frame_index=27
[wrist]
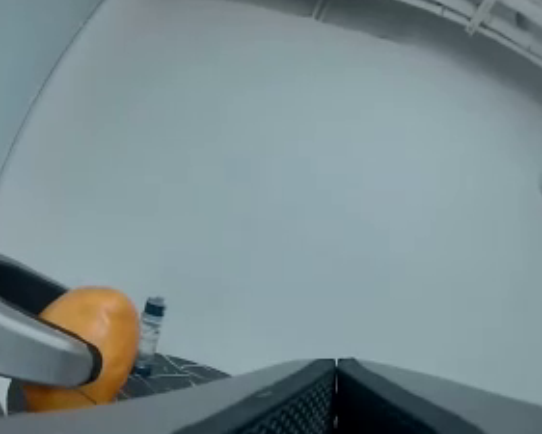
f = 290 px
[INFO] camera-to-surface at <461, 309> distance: 3.8 feet
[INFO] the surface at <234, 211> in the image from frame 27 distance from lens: 4.4 feet
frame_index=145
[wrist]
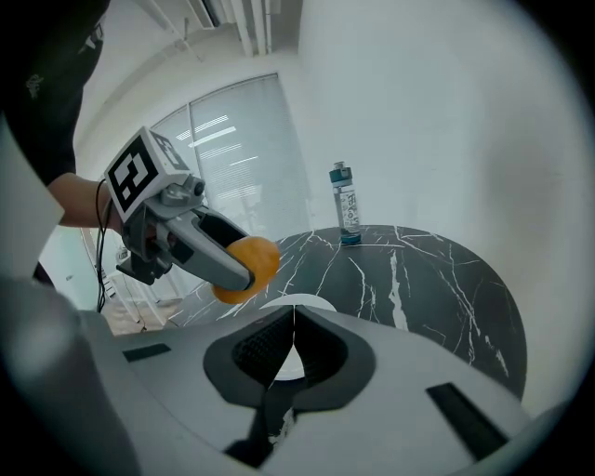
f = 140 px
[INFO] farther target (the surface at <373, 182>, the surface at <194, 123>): the surface at <194, 123>
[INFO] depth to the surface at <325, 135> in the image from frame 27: 4.6 feet
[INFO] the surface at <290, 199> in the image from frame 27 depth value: 4.4 feet
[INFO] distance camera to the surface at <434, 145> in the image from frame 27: 4.4 feet
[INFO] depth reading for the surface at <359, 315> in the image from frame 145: 0.6 feet
